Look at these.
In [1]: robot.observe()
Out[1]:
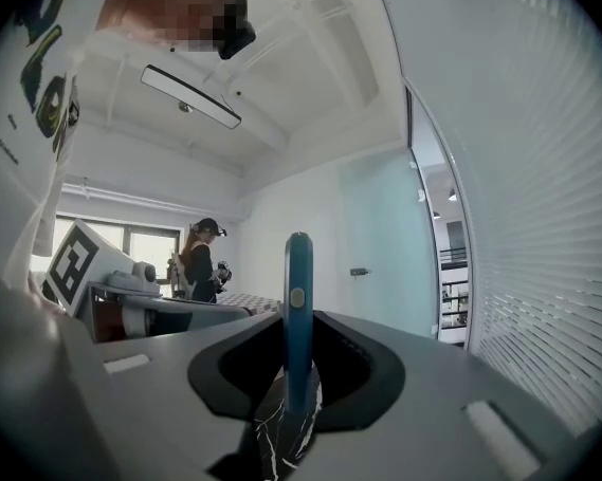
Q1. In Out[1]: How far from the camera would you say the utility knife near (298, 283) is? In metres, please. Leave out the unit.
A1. 0.09

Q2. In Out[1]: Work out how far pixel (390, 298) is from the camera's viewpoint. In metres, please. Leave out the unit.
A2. 1.55

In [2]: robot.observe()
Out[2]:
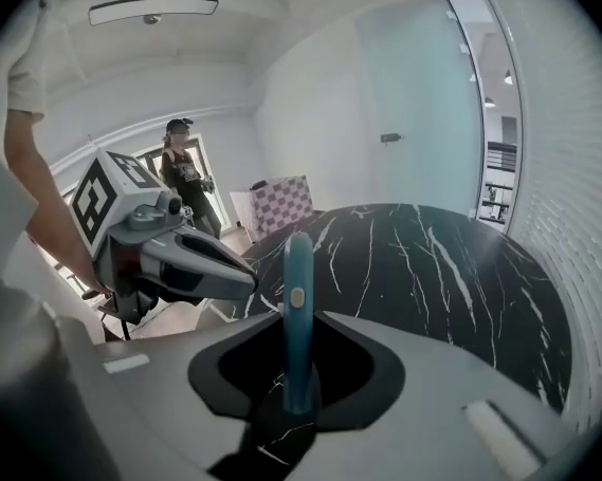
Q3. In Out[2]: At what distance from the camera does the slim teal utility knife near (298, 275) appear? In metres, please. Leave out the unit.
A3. 0.09

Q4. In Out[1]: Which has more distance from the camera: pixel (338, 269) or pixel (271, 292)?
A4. pixel (271, 292)

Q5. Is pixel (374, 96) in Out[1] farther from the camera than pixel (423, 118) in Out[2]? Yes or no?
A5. Yes

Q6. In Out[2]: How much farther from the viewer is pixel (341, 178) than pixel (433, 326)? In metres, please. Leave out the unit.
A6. 1.71

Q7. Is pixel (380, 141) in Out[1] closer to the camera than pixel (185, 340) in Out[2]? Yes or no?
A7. No

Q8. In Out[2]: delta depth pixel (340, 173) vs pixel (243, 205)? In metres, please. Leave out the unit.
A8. 0.24

